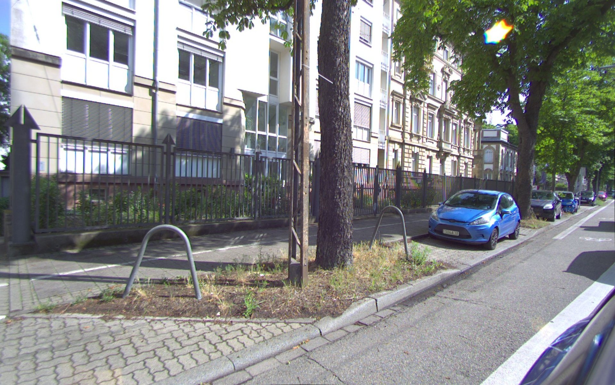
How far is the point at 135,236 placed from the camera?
659 centimetres

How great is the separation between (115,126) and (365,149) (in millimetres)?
15681

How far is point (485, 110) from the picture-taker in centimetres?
1316

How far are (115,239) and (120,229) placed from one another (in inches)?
7.9

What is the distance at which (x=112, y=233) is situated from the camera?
20.7 ft

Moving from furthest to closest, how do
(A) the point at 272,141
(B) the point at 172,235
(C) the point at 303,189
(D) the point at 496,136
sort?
(D) the point at 496,136 > (A) the point at 272,141 > (B) the point at 172,235 > (C) the point at 303,189

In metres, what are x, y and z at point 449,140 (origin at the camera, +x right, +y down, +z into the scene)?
(14.49, -4.61, 31.58)

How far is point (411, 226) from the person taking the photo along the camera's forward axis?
10393 millimetres

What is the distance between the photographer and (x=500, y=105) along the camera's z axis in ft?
41.9

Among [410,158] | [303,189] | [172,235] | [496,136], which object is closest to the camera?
[303,189]

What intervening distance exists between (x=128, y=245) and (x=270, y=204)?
739cm

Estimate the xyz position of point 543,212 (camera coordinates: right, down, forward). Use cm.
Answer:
(1168, 113, 1548)

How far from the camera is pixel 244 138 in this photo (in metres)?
15.9

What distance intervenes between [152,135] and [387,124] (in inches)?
682

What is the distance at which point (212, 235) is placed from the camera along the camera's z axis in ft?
24.9

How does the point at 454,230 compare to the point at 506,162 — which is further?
the point at 506,162

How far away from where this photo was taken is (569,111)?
19.9 m

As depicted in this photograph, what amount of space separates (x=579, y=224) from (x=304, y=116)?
16115mm

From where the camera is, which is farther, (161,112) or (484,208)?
(161,112)

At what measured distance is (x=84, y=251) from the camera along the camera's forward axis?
580cm

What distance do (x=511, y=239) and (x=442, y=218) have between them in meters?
2.90

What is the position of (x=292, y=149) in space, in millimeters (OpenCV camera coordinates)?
(-141, -503, 4249)

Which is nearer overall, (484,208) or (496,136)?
(484,208)
